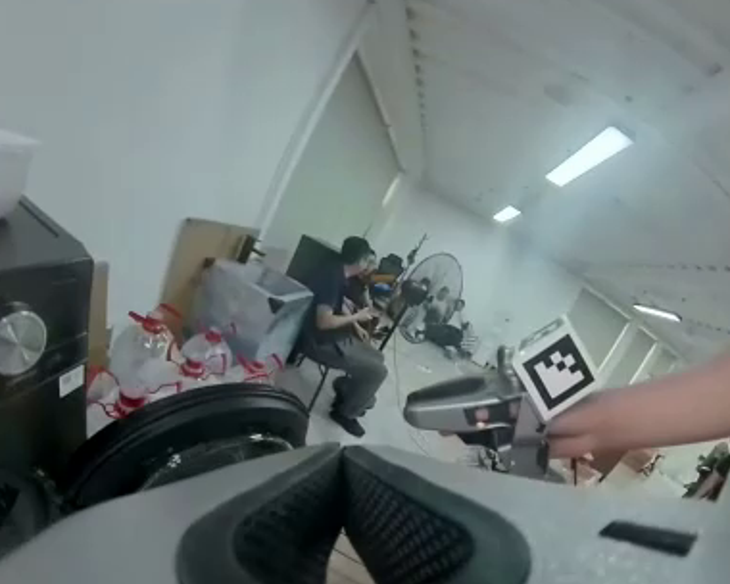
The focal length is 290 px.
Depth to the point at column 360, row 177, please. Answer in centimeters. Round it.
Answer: 355
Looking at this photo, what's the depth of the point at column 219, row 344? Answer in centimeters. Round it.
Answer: 122
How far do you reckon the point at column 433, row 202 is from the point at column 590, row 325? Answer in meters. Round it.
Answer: 4.26
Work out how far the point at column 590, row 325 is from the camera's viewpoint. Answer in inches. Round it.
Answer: 212
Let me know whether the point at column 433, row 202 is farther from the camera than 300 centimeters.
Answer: yes
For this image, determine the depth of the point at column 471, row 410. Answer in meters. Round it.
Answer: 0.27
